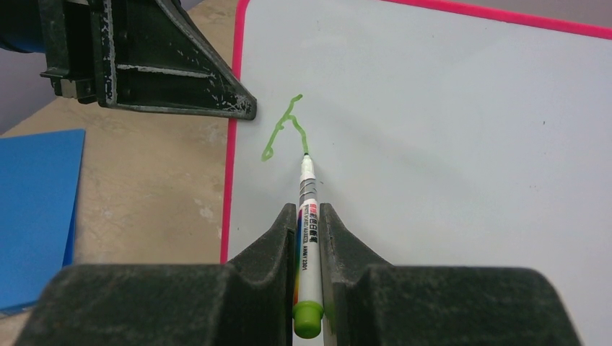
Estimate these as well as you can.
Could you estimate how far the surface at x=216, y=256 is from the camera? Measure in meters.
From the lens, the surface at x=216, y=256 is about 0.349 metres away.
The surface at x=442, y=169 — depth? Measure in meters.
Along the camera's viewing axis, the surface at x=442, y=169 is 0.221 metres out.
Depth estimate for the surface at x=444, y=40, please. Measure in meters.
In this image, the depth of the surface at x=444, y=40 is roughly 0.191 metres.
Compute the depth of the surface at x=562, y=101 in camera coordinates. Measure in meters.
The surface at x=562, y=101 appears at a camera distance of 0.201 metres.
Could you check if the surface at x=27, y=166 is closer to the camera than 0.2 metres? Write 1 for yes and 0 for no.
0
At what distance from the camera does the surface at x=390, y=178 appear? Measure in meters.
The estimated depth of the surface at x=390, y=178 from the camera is 0.224 metres.
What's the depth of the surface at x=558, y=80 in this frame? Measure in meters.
The distance from the camera to the surface at x=558, y=80 comes out to 0.197 metres.
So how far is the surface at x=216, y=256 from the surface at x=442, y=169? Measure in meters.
Taking depth into account, the surface at x=216, y=256 and the surface at x=442, y=169 are 0.255 metres apart.
